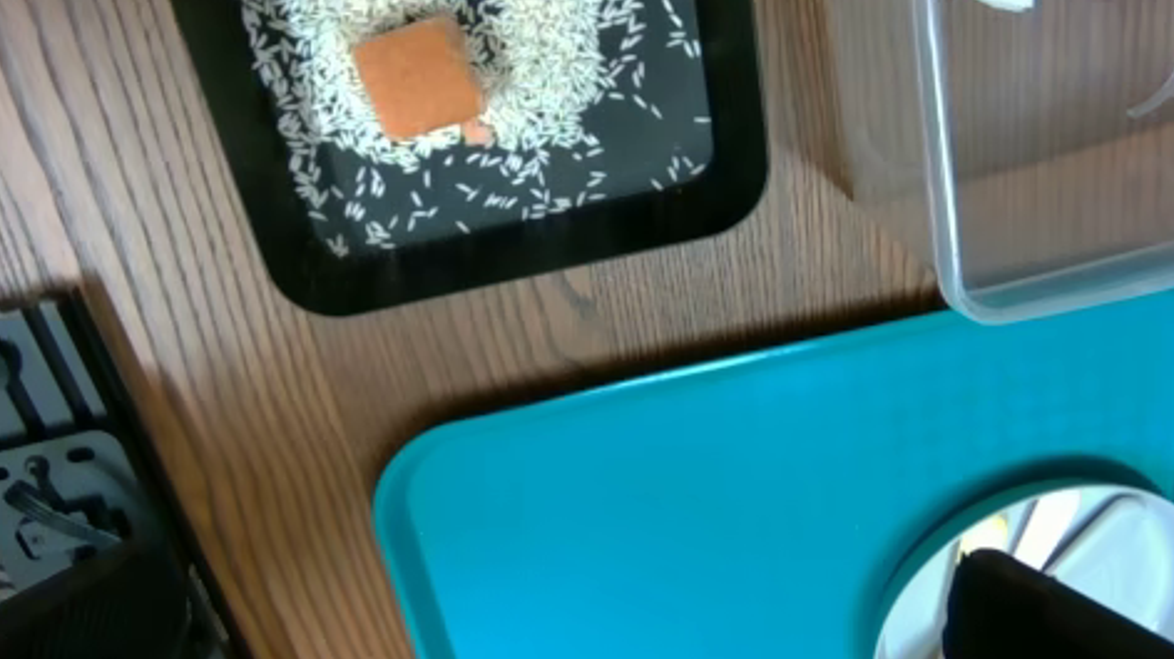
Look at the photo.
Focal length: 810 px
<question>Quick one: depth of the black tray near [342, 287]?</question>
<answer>325 millimeters</answer>
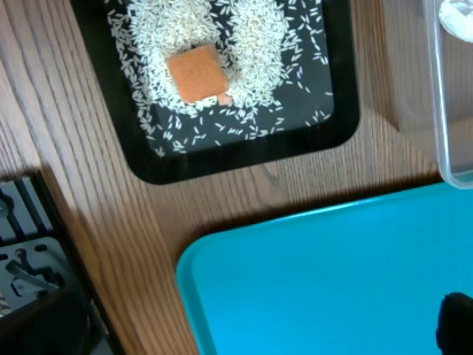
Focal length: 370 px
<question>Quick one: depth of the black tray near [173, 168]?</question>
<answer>325 millimeters</answer>
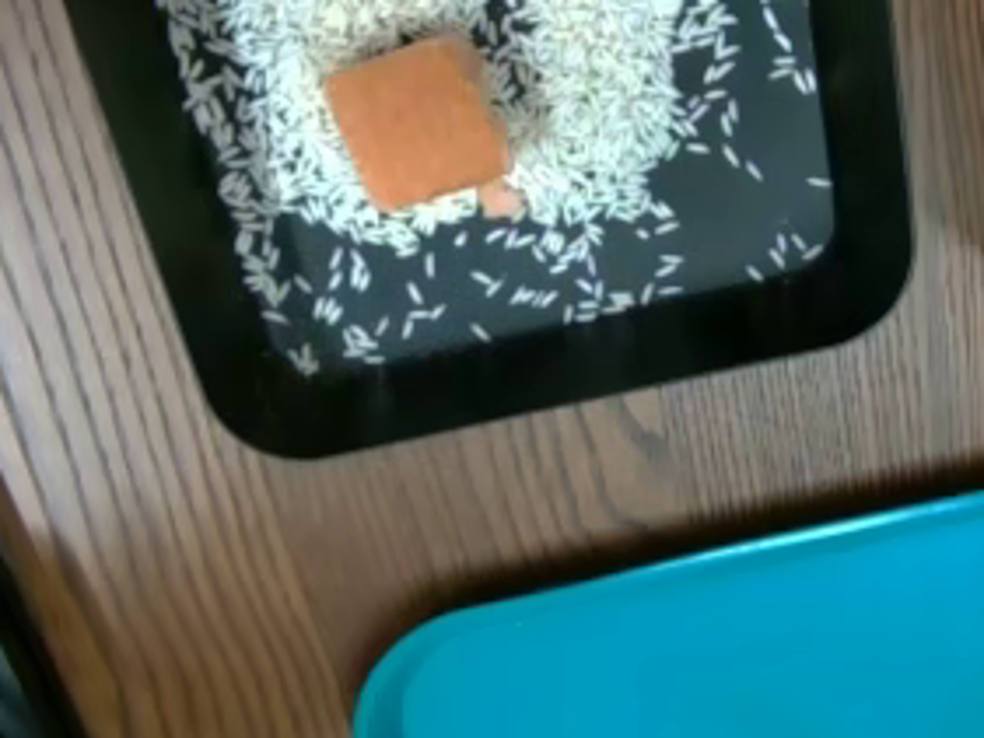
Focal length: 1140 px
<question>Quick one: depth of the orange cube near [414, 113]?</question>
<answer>281 millimeters</answer>
